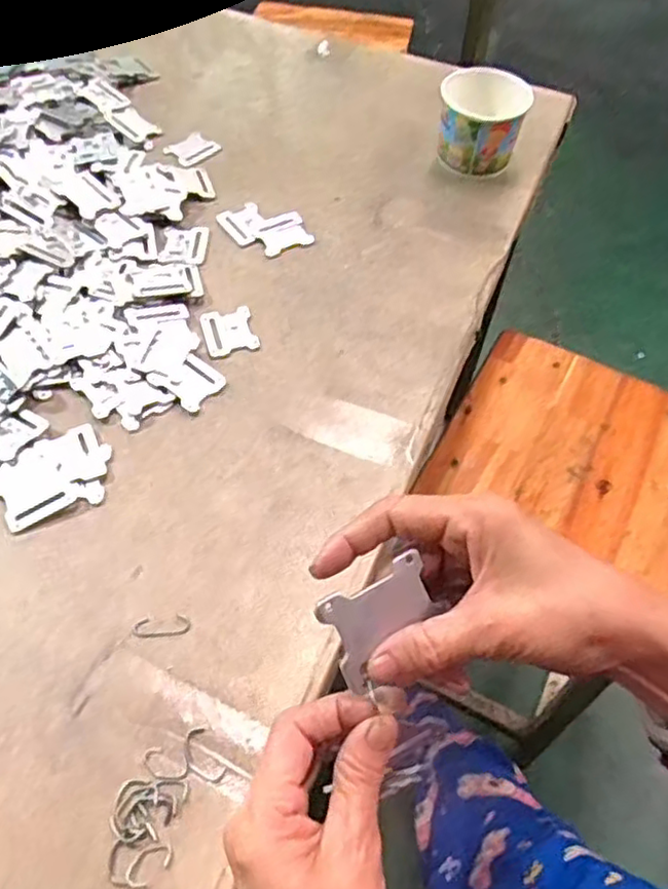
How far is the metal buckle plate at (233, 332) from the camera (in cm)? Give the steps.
Endpoints: (207, 352), (259, 339)
Physical size: about 4.8 cm
Size in pixels = sqrt((259 - 207)^2 + (352 - 339)^2) = 54 px
Focal length: about 680 px
Distance from the camera = focal length * physical size / size in pixels = 680 * 4.8 / 54 = 60.4 cm
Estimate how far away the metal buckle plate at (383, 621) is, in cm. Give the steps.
Endpoints: (316, 618), (421, 557)
Physical size: about 5.0 cm
Size in pixels = sqrt((421 - 316)^2 + (618 - 557)^2) = 121 px
Distance from the camera = focal length * physical size / size in pixels = 680 * 5.0 / 121 = 28.1 cm
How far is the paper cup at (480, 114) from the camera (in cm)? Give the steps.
Endpoints: (483, 66), (483, 176)
Physical size: about 11.6 cm
Size in pixels = 176 - 66 = 110 px
Distance from the camera = focal length * physical size / size in pixels = 680 * 11.6 / 110 = 71.7 cm
